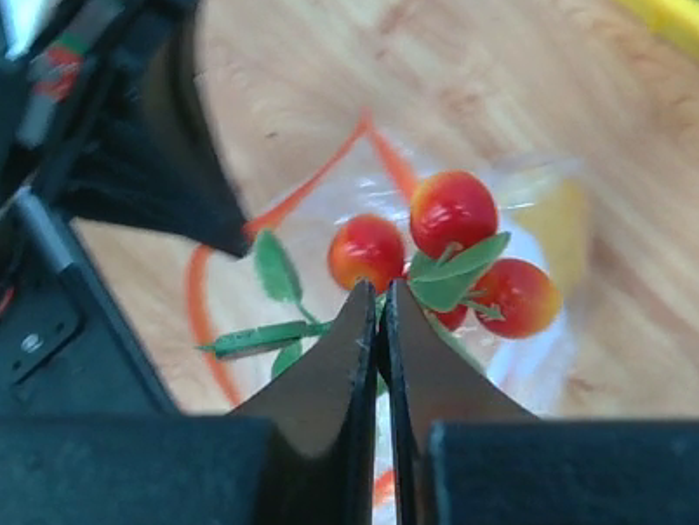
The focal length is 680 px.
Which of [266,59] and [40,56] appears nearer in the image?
[40,56]

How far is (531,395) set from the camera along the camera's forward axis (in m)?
0.39

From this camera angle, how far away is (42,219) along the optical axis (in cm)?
52.8

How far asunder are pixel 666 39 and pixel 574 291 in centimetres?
17.6

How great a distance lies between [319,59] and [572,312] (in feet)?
0.84

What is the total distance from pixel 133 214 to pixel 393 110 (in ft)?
0.79

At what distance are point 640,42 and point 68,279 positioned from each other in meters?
0.43

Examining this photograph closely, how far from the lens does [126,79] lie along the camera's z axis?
0.20 metres

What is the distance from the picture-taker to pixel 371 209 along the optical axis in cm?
44.7

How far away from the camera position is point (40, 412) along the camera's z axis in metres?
0.48

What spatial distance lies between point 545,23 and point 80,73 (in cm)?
34.7

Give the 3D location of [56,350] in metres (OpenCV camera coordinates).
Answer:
(-0.205, 0.061, 0.490)

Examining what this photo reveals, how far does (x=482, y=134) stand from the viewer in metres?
0.43

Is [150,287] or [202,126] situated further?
[150,287]

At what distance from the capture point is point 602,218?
0.40 m

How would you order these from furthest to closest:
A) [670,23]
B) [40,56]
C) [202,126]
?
[670,23], [202,126], [40,56]

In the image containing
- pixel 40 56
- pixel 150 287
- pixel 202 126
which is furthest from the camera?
pixel 150 287

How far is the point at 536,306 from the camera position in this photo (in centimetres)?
18.2

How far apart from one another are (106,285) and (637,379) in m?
0.36

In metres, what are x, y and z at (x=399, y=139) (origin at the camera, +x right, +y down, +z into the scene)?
(0.034, -0.084, 0.453)

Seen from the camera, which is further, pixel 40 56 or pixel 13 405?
pixel 13 405

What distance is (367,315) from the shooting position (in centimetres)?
11.7

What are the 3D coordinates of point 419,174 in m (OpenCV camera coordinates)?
(0.047, -0.058, 0.442)
